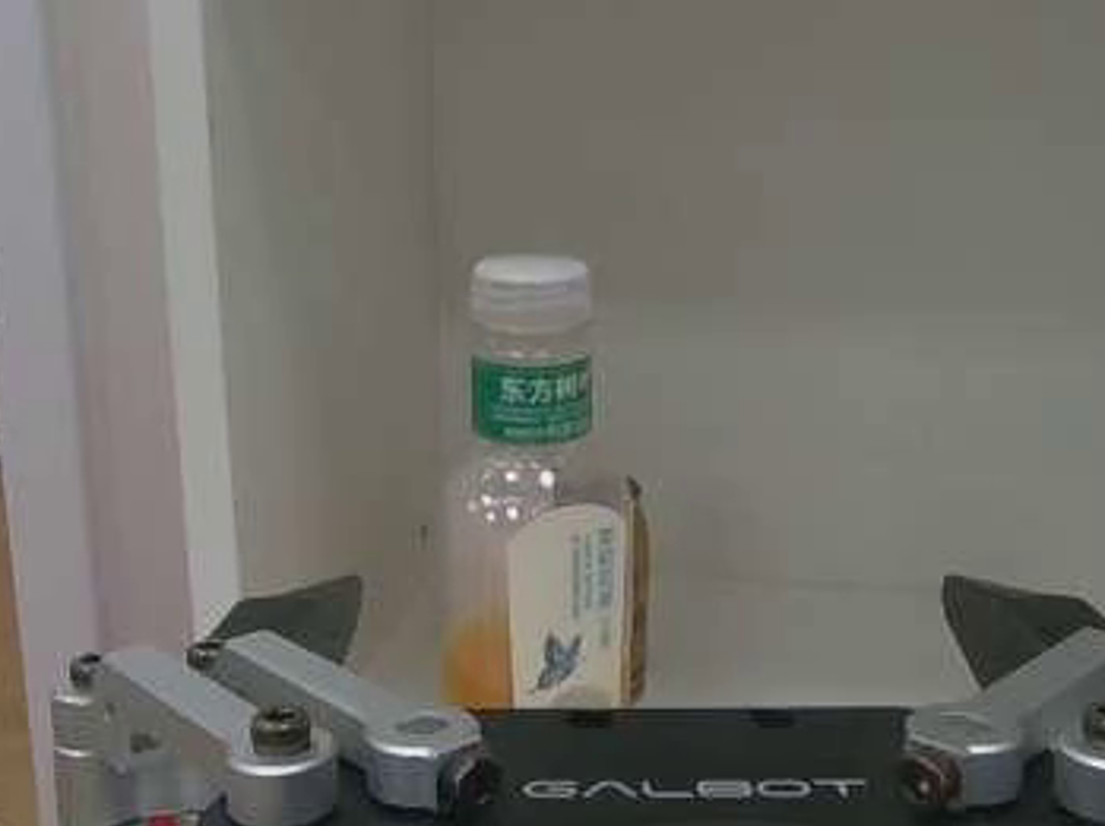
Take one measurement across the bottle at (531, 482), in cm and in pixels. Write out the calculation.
Real size ≈ 5.9 cm
Edges: (451, 482), (625, 482)
Size in the image = 625 - 451 = 174 px
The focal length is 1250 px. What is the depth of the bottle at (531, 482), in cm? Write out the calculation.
Depth = focal length * real size / size in the image = 1250 * 5.9 / 174 = 42.4 cm
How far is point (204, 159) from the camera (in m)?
0.385
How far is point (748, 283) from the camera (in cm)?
60.7
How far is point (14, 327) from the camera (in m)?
0.680
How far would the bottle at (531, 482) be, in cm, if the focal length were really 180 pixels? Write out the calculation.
Depth = focal length * real size / size in the image = 180 * 5.9 / 174 = 6.1 cm
